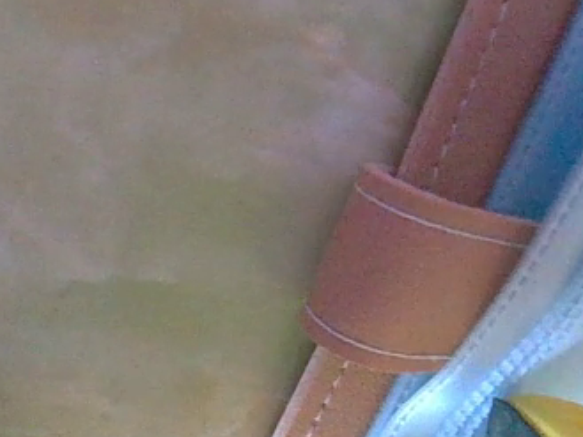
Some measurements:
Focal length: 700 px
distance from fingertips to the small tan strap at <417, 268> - 3.3cm
